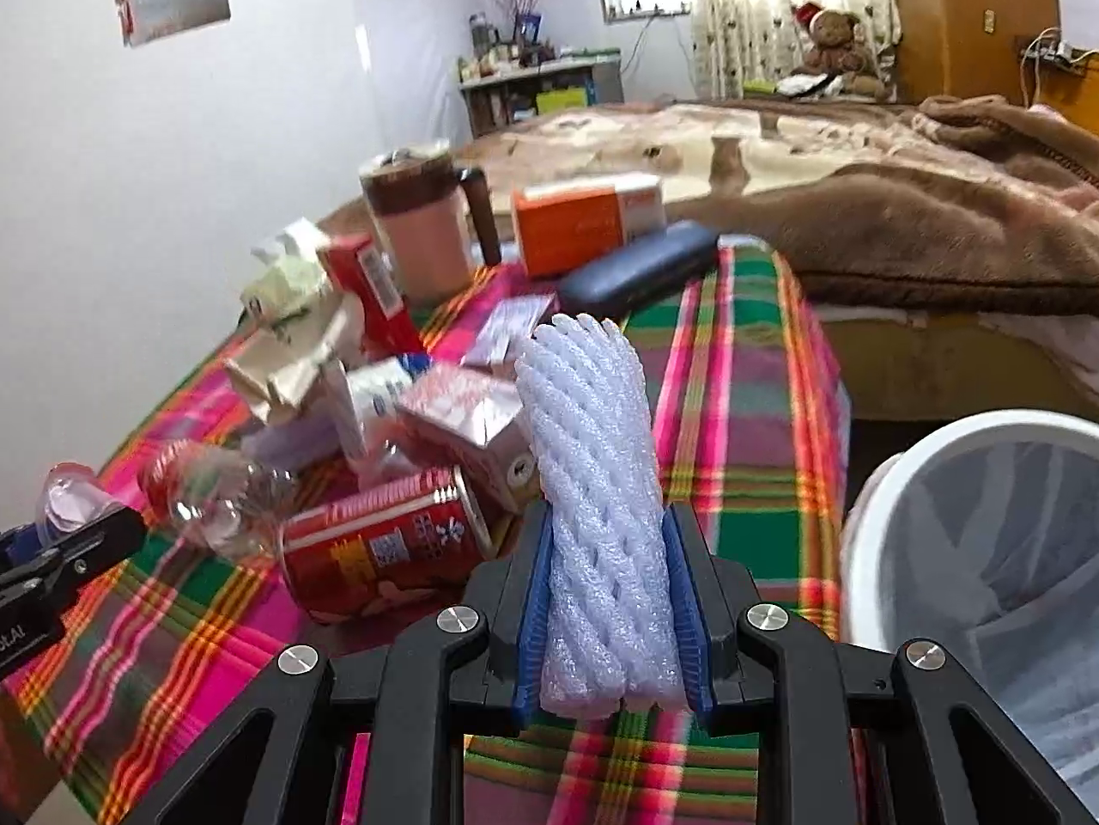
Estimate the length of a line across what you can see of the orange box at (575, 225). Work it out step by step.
Actual size ≈ 12.8 cm
Endpoints: (516, 236), (665, 209)
Apparent size = √((665 − 516)² + (236 − 209)²) = 151 px
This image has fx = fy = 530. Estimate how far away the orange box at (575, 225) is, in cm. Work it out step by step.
Depth = focal length × actual size ÷ apparent size = 530 × 12.8 ÷ 151 = 44.9 cm
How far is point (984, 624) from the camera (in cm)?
27.0
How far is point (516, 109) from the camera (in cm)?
235.8
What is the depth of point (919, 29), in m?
1.512
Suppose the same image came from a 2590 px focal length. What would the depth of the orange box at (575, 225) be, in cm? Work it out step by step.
Depth = focal length × actual size ÷ apparent size = 2590 × 12.8 ÷ 151 = 219.5 cm
